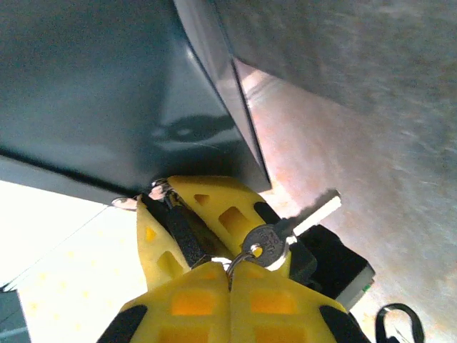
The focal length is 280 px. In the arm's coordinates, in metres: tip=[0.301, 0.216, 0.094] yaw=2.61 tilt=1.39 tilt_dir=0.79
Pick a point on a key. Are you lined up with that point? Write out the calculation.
Key: at (273, 239)
Going straight down, the gripper lands at: (428, 141)
Gap right in the image ~ 0.002 m
Gap up in the image ~ -0.012 m
Image right, in the arm's axes = (cos(yaw), sin(yaw)) = (cos(2.61), sin(2.61)) = (-0.862, 0.507)
Image up, in the arm's axes = (-sin(yaw), cos(yaw)) = (-0.507, -0.862)
Move = gap right * image right + gap up * image up = 0.002 * (-0.862, 0.507) + (-0.012) * (-0.507, -0.862) = (0.004, 0.011) m
Target = tip + move = (0.301, 0.216) + (0.004, 0.011) = (0.305, 0.227) m
Length of the move = sqrt(0.004**2 + 0.011**2) = 0.012 m
Lined up (within 0.02 m)? 0.012 < 0.02, so yes
